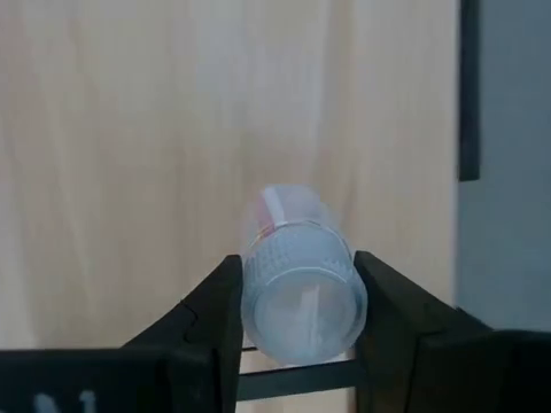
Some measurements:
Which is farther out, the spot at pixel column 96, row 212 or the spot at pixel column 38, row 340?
the spot at pixel column 38, row 340

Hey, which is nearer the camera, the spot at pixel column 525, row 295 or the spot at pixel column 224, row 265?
the spot at pixel column 224, row 265

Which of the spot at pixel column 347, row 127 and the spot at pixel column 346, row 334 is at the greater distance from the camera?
the spot at pixel column 347, row 127

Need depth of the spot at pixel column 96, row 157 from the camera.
0.150 meters

